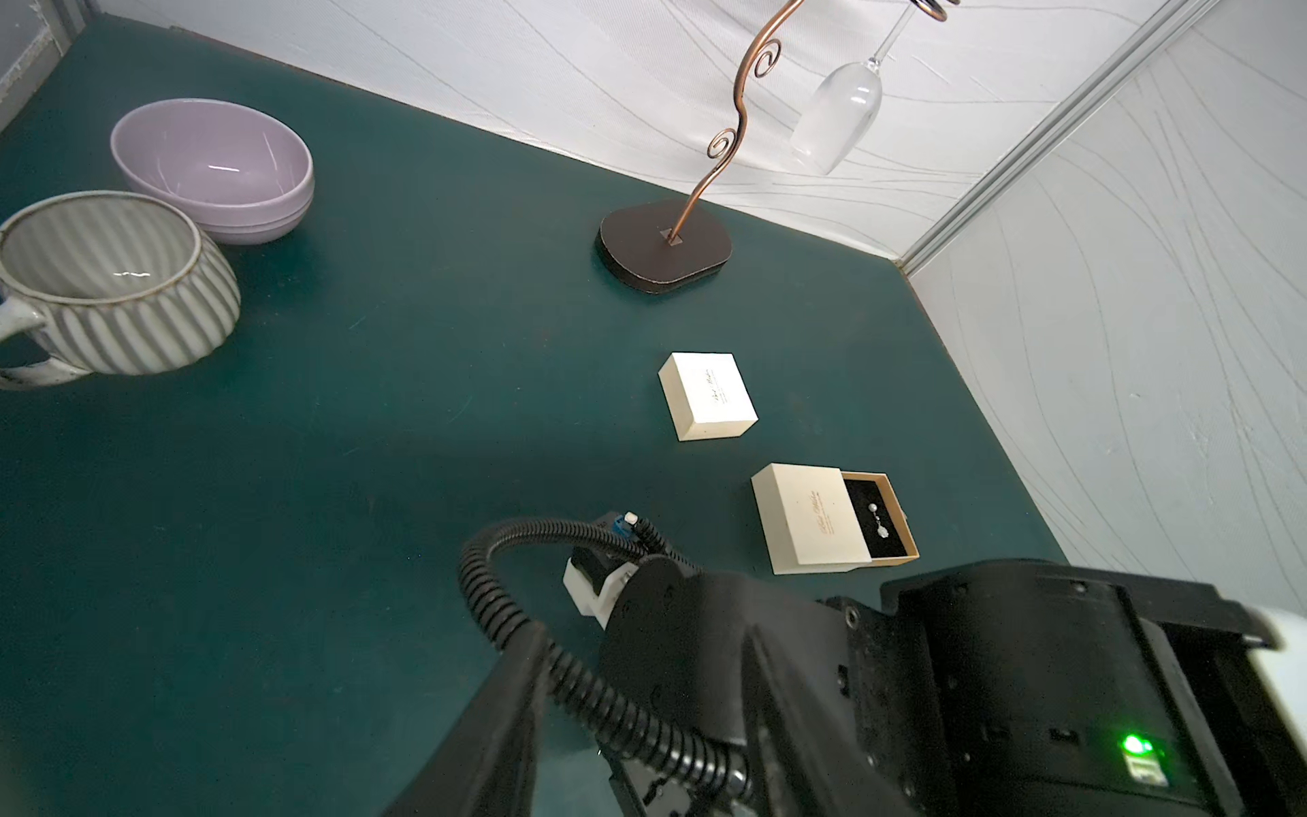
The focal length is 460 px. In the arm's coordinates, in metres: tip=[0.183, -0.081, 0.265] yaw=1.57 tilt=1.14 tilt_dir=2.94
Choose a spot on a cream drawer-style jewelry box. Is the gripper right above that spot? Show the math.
Cream drawer-style jewelry box: pixel (808, 519)
Going straight down, the gripper lands at: (487, 717)
Error right in the image ≈ 0.254 m
Error up in the image ≈ 0.145 m
Image right, in the arm's axes = (cos(yaw), sin(yaw)) = (cos(1.57), sin(1.57)) = (0.001, 1.000)
Image up, in the arm's axes = (-sin(yaw), cos(yaw)) = (-1.000, 0.001)
Move = error right × image right + error up × image up = 0.254 × (0.001, 1.000) + 0.145 × (-1.000, 0.001) = (-0.145, 0.254) m
Target = tip + move = (0.183, -0.081) + (-0.145, 0.254) = (0.038, 0.173) m
Length of the move = √((-0.145)² + 0.254²) = 0.292 m
Lined up (within 0.02 m)? 0.292 ≥ 0.02, so no
